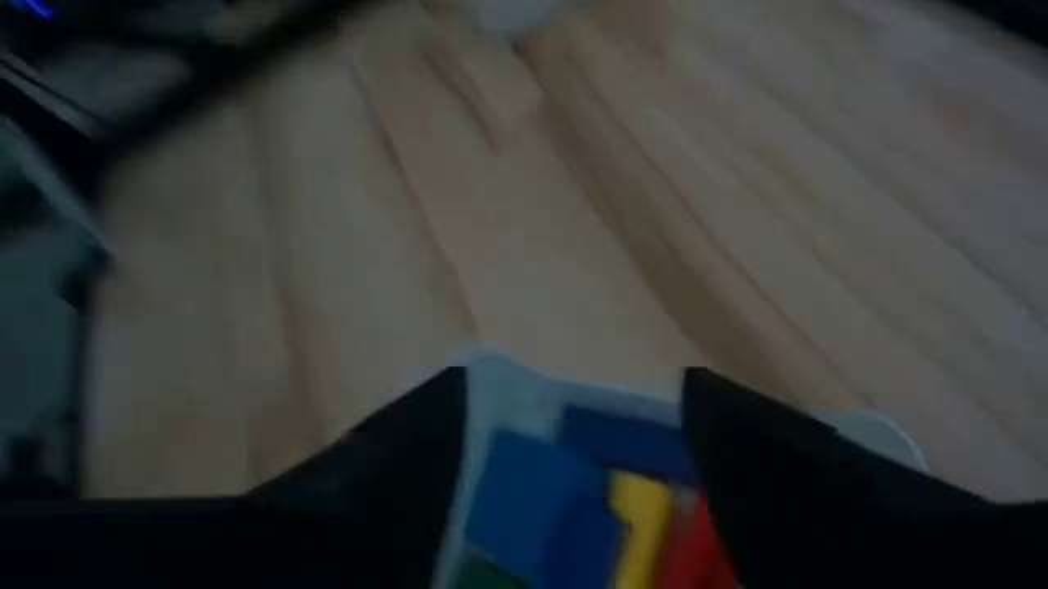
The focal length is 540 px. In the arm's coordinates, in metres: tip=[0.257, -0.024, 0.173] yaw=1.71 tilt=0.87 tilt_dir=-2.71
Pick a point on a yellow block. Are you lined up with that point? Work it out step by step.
Yellow block: at (642, 499)
Spot straight below the gripper: (664, 482)
Error right in the image ~ -0.010 m
Error up in the image ~ -0.008 m
Image right, in the arm's axes = (cos(yaw), sin(yaw)) = (cos(1.71), sin(1.71)) = (-0.139, 0.990)
Image up, in the arm's axes = (-sin(yaw), cos(yaw)) = (-0.990, -0.139)
Move = error right * image right + error up * image up = -0.010 * (-0.139, 0.990) + (-0.008) * (-0.990, -0.139) = (0.009, -0.009) m
New position = tip + move = (0.257, -0.024) + (0.009, -0.009) = (0.266, -0.033) m
Distance to move = sqrt(0.009**2 + (-0.009)**2) = 0.013 m
Lined up (within 0.02 m)? 0.013 < 0.02, so yes
